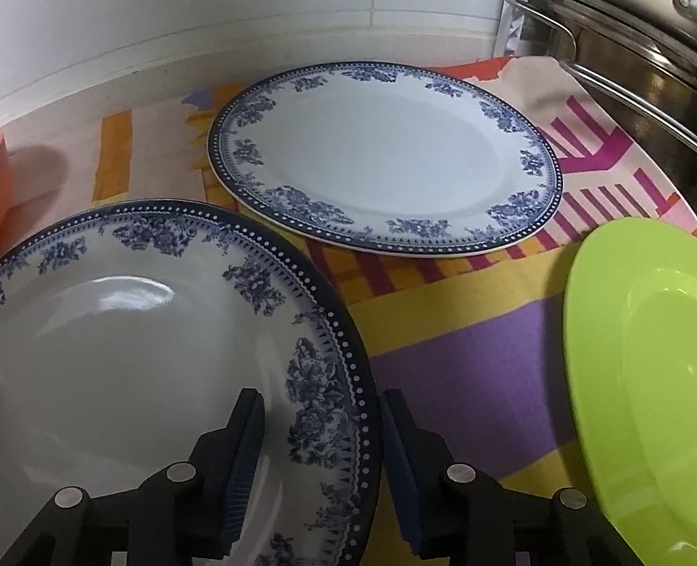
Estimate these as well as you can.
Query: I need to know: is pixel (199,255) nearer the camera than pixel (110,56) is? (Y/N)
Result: Y
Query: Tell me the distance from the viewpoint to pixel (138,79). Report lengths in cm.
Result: 22.5 cm
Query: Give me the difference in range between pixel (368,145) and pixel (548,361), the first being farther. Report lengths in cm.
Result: 7.9 cm
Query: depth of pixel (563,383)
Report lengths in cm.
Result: 13.4 cm
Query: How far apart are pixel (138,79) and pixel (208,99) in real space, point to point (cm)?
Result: 5.8 cm
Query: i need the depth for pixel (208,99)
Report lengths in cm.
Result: 24.6 cm
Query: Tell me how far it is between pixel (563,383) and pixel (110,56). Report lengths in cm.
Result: 34.2 cm
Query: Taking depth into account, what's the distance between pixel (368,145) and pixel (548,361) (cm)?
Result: 15.3 cm
